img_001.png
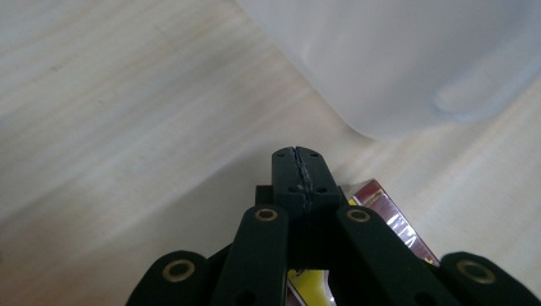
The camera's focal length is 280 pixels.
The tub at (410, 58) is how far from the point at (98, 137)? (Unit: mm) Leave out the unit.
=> 154
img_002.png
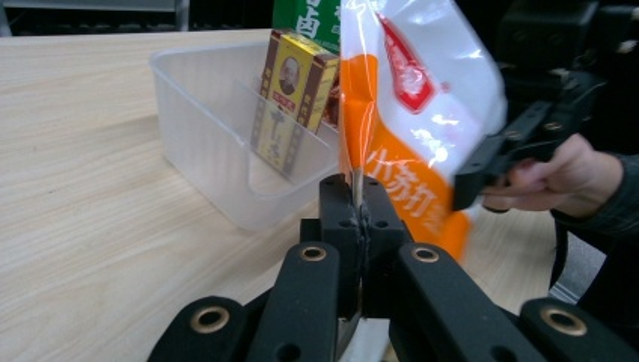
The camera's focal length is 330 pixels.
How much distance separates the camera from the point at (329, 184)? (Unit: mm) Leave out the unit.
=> 110
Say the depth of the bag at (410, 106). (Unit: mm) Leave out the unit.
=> 146
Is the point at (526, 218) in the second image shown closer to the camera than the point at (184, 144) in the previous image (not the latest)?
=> no
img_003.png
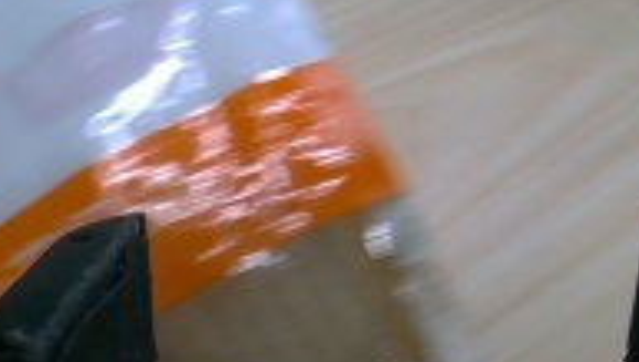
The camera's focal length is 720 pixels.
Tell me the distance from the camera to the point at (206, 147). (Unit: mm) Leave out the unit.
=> 161
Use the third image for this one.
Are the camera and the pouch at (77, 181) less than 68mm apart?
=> no
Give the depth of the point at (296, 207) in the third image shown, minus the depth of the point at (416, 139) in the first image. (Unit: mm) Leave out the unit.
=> 22
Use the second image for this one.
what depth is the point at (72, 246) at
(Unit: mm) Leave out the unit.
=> 215
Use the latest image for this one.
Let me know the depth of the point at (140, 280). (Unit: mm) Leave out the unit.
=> 94
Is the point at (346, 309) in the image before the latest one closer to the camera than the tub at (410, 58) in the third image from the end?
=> yes
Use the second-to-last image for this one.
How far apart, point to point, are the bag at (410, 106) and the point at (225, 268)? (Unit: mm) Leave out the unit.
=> 172
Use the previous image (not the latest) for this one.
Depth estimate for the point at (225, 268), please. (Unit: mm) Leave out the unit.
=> 237
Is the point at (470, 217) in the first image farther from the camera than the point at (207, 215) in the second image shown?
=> no
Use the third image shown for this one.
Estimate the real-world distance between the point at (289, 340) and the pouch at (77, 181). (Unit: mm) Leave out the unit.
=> 60
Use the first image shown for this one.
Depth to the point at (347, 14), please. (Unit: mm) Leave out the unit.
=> 144
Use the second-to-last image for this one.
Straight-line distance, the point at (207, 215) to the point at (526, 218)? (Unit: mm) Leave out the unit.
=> 383
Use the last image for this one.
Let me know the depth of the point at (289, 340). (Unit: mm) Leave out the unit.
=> 145
